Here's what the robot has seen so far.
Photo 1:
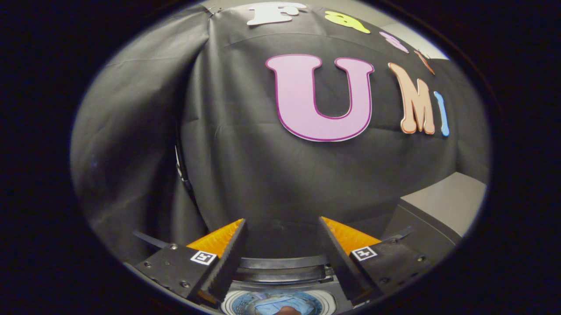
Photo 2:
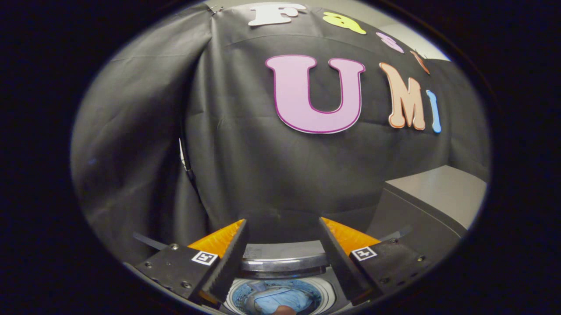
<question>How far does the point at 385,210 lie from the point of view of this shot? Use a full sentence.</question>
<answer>Along the camera's viewing axis, the point at 385,210 is 21.9 cm out.</answer>
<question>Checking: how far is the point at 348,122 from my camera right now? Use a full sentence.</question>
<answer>The point at 348,122 appears at a camera distance of 39.0 cm.</answer>
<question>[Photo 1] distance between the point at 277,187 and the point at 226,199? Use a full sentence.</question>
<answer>The real-world distance between the point at 277,187 and the point at 226,199 is approximately 15.3 cm.</answer>
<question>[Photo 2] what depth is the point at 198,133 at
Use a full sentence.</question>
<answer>The distance from the camera to the point at 198,133 comes out to 33.8 cm.</answer>
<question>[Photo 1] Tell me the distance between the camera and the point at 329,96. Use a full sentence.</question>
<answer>The depth of the point at 329,96 is 33.0 cm.</answer>
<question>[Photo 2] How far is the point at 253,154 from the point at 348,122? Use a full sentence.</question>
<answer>distance from the point at 253,154 to the point at 348,122 is roughly 31.0 cm</answer>
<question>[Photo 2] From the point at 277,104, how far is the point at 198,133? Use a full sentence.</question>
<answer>The Euclidean distance from the point at 277,104 to the point at 198,133 measures 24.3 cm.</answer>
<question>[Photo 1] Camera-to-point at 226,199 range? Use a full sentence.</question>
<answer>The point at 226,199 appears at a camera distance of 37.8 cm.</answer>
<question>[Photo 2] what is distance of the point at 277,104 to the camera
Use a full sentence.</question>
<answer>From the lens, the point at 277,104 is about 38.4 cm away.</answer>
